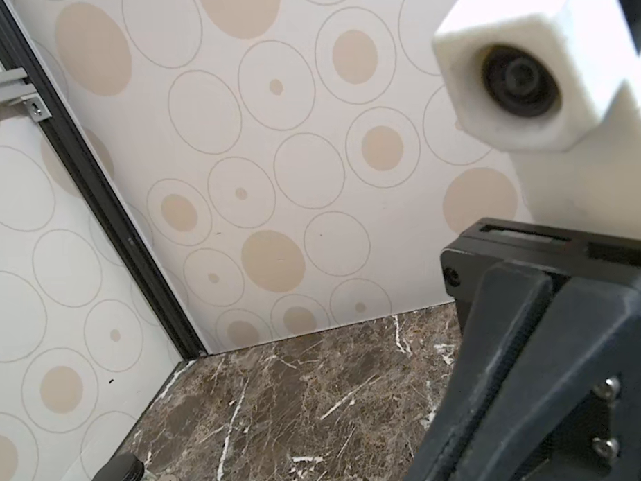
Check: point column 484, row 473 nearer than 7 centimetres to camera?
no

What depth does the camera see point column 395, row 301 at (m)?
about 0.739 metres

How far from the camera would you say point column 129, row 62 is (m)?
about 0.697 metres

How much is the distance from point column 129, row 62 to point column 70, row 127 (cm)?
about 13.2 centimetres

